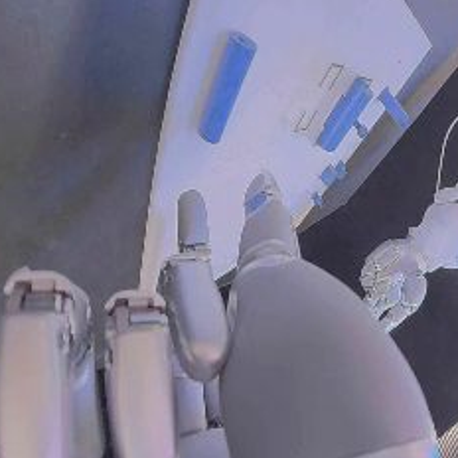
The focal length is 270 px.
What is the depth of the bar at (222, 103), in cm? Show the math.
True size ≈ 4.7 cm
Edges: (210, 140), (244, 37)
Apparent size = √((244 - 210)² + (140 - 37)²) = 108 px
Depth = focal length × true size / apparent size = 270 × 4.7 / 108 = 11.8 cm
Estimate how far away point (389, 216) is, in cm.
84.6
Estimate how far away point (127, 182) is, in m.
0.147
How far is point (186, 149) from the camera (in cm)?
15.4
